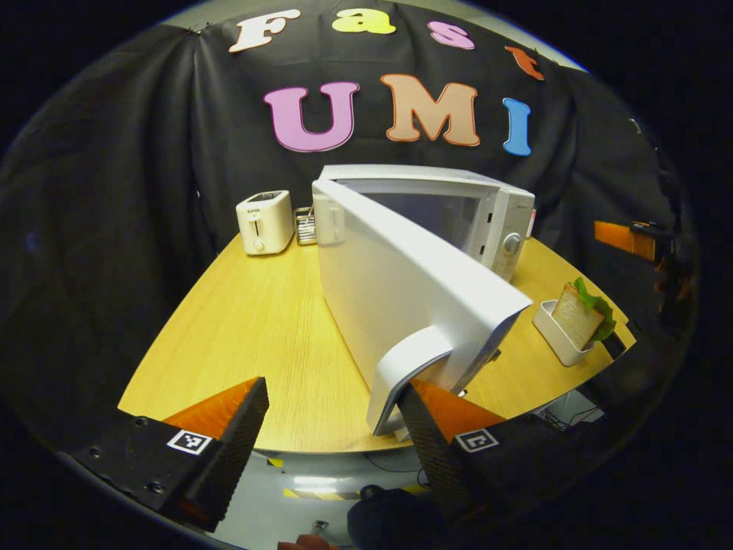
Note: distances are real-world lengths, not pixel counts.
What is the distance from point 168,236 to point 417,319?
80.9 cm

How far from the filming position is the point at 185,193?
0.62 m

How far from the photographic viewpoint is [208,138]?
57.3cm

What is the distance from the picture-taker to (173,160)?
521 mm

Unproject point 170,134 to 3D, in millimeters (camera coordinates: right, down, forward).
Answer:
(-605, -538, 465)

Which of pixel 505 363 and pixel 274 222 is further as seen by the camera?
pixel 274 222

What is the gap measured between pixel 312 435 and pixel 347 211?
286mm

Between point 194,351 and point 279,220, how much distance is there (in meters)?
0.41

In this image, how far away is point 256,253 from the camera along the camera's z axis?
1.963ft

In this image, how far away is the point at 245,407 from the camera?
3.68 inches

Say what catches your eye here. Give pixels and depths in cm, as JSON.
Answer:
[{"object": "door handle", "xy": [405, 374], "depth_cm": 11.9}]

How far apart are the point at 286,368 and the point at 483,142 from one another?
0.96 metres

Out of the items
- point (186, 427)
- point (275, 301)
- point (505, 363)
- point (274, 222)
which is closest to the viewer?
point (186, 427)

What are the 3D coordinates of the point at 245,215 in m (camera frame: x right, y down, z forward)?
(-0.297, -0.174, 0.538)

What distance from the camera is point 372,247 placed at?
0.19 metres

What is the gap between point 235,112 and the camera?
1.798ft

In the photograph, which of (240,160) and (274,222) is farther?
(240,160)

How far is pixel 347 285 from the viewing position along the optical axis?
27.7 cm
